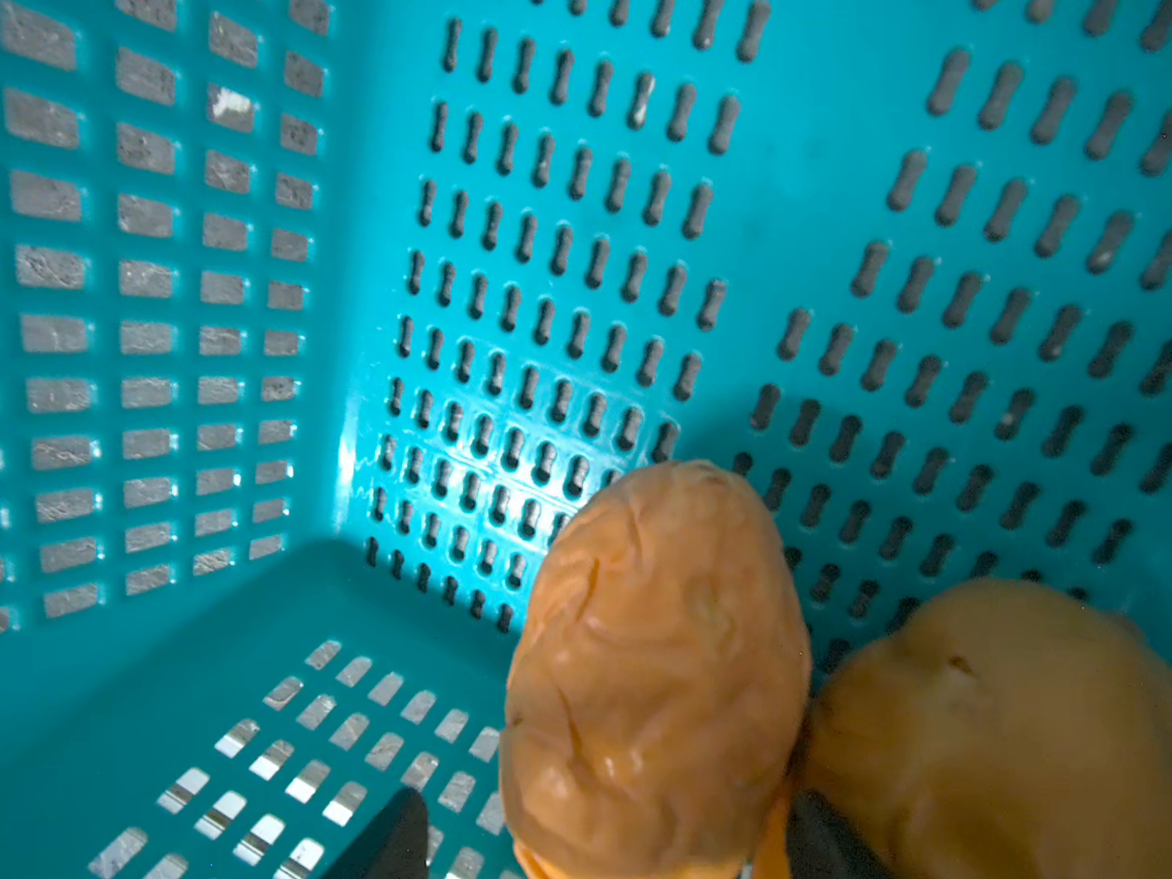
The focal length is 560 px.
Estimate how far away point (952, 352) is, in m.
0.11
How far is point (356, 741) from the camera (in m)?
0.14
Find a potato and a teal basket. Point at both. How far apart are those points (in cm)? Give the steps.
Potato: at (658, 680), depth ≈ 9.1 cm
Teal basket: at (300, 280), depth ≈ 12.9 cm
Offset across the image ≈ 11.0 cm
Depth offset = 12.9 − 9.1 = 3.8 cm
Distance = √(offset across the image² + depth offset²) = √(11.0² + 3.8²) = 11.6 cm
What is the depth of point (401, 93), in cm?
12.3
